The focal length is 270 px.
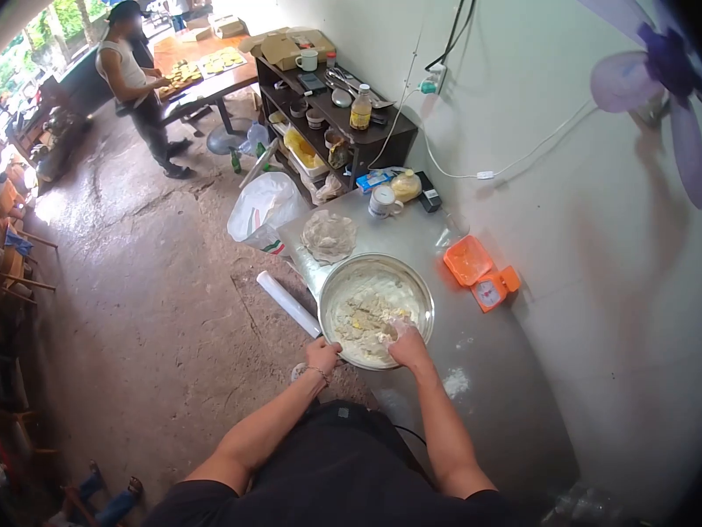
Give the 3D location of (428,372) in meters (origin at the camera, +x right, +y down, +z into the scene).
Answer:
(0.163, 0.226, 0.513)

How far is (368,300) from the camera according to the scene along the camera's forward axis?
2.576ft

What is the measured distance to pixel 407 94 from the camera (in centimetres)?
81.6

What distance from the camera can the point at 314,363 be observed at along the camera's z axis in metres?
0.552

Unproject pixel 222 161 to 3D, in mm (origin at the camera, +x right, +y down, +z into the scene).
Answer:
(-1053, -846, 1929)

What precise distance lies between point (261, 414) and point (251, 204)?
91.3 cm

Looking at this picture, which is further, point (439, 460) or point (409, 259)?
point (409, 259)

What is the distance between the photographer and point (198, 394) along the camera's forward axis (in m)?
1.301

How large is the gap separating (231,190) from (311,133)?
38.25 inches

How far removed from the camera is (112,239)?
5.180 feet

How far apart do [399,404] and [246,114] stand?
2.477 meters

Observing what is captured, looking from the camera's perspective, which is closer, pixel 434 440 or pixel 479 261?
pixel 434 440

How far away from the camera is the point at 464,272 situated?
92.7cm

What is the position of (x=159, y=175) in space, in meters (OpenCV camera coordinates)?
(-1.755, -0.820, 1.928)

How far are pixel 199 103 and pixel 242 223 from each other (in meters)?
1.197

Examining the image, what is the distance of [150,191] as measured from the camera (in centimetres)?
180.3

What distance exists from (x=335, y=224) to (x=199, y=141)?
192.8 centimetres

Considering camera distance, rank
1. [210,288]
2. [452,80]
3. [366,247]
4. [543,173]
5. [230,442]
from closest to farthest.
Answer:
[230,442]
[543,173]
[452,80]
[366,247]
[210,288]

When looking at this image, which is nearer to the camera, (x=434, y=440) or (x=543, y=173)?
(x=434, y=440)

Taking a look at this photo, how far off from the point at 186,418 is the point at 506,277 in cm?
181.9

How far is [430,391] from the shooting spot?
0.490m

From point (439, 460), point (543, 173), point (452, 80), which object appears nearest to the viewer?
point (439, 460)

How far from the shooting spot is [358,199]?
1081mm
